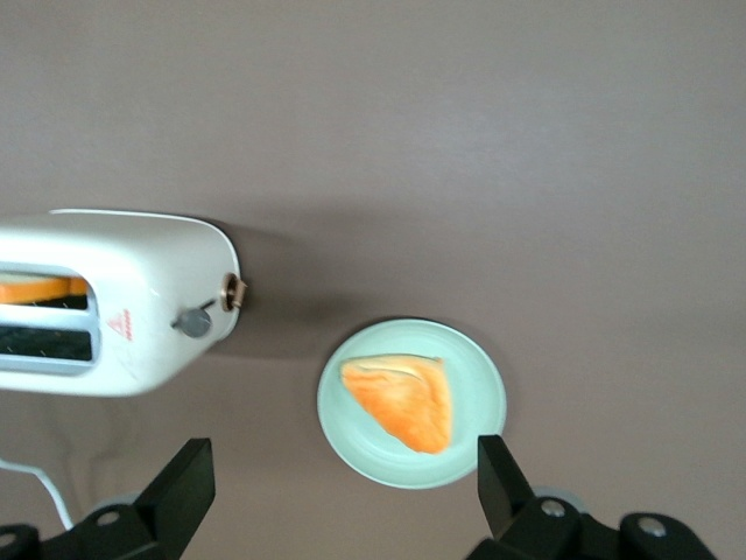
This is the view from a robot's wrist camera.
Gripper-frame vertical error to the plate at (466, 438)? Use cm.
16.5 down

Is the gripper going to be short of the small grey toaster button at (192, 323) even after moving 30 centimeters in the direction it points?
No

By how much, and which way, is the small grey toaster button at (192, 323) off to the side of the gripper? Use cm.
13.5 left

